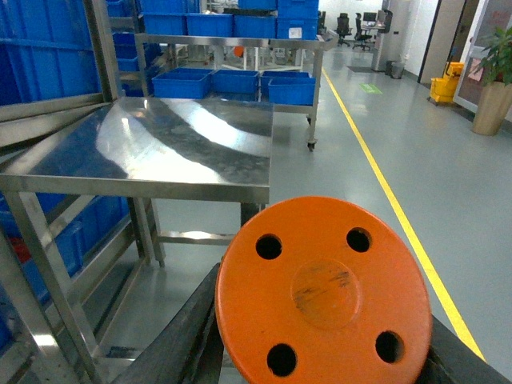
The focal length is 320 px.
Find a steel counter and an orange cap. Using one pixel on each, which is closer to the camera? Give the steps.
Steel counter: pixel (159, 153), depth ≈ 73.3 cm
Orange cap: pixel (323, 291), depth ≈ 6.8 cm
Depths: 6.8 < 73.3
Answer: orange cap
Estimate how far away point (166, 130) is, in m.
0.87
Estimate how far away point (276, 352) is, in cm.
6.6
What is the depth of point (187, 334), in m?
0.07
